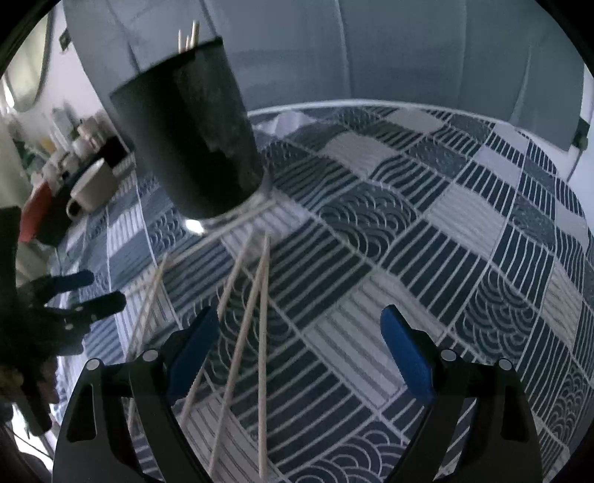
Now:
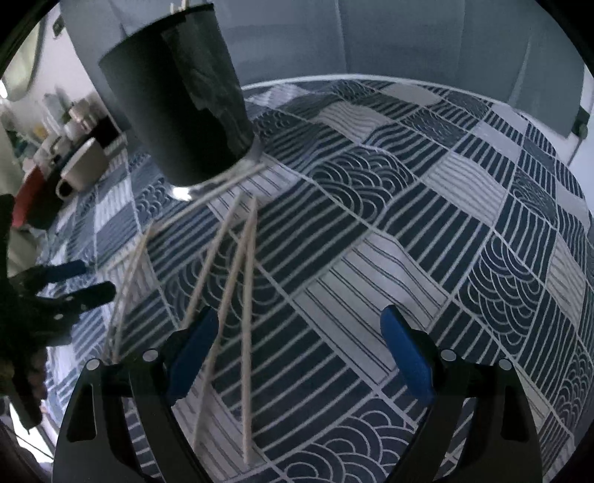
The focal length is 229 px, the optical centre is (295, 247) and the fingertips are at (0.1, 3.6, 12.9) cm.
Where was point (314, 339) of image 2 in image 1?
[322, 370]
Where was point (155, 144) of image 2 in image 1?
[168, 180]
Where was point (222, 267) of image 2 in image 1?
[238, 303]
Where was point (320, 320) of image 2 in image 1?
[328, 353]
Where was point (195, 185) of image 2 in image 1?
[208, 220]
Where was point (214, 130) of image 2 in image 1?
[225, 169]
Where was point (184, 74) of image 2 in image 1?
[196, 115]
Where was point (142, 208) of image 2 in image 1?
[155, 238]
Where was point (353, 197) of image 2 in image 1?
[359, 238]
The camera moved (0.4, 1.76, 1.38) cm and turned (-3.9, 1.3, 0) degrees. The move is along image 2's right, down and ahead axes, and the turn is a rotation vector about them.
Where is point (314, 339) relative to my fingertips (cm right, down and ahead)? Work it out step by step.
Match in image 1: (322, 370)
Lens distortion: too large to triangulate
Estimated depth ≈ 12.3 cm
Right of the camera ≈ 1.1 cm
Down from the camera ≈ 5.3 cm
From the fingertips = (right, down, depth) - fingertips = (1.1, 5.3, 12.3) - (0.1, 3.6, 12.9) = (1.0, 1.7, -0.6) cm
Is that point where the fingertips would close? maybe
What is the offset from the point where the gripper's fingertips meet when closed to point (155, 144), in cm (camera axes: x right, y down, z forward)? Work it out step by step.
Match in image 1: (168, 180)
Lens distortion: too large to triangulate
Estimated depth ≈ 15.3 cm
Right of the camera ≈ -11.9 cm
Down from the camera ≈ -8.8 cm
From the fingertips = (right, down, depth) - fingertips = (-11.9, -8.8, 15.3) - (0.1, 3.6, 12.9) = (-12.0, -12.4, 2.4) cm
Is that point where the fingertips would close? no
